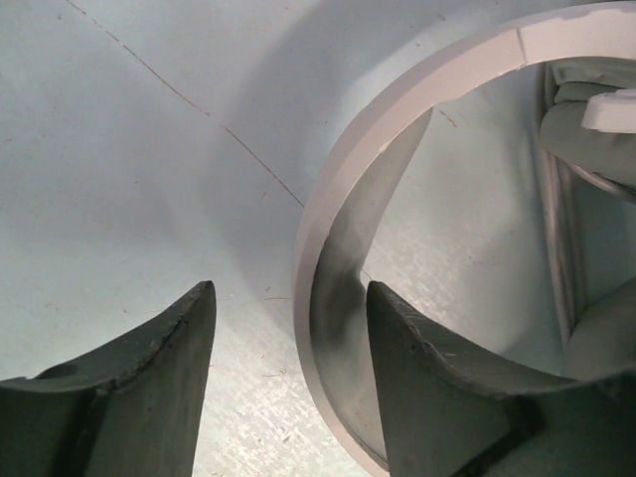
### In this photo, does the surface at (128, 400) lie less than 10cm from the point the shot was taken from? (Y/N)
Y

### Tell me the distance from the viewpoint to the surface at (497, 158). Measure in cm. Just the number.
18.1

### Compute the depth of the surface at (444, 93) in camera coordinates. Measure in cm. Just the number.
11.0

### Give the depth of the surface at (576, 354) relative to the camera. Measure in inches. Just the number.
7.7

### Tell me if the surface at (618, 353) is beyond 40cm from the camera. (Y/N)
N

